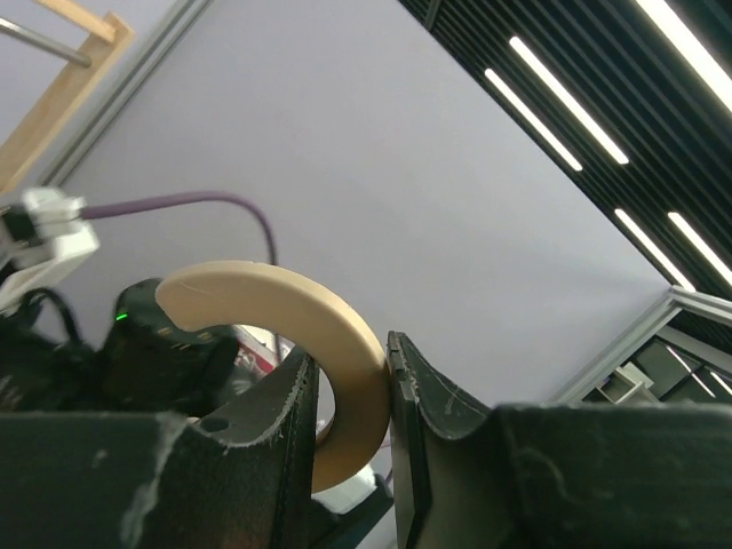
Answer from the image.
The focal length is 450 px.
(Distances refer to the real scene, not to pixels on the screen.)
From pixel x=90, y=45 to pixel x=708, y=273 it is 4.34 m.
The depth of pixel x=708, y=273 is 3.55 m.
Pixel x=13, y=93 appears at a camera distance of 0.63 m.
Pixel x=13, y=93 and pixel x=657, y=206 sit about 3.95 m from each other.
